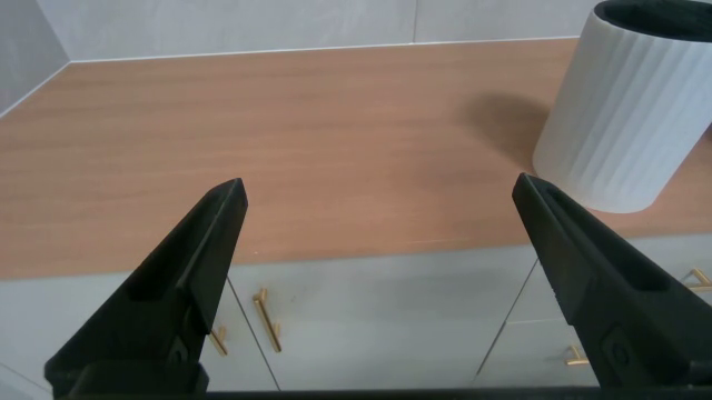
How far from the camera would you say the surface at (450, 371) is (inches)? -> approx. 32.3 in
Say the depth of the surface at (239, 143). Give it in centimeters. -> approx. 53.0 cm
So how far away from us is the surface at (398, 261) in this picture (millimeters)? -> approx. 416 mm
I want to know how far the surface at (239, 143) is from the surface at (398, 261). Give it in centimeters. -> approx. 29.3 cm
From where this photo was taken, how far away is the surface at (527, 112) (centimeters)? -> approx. 59.9 cm
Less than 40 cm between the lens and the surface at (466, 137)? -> nope
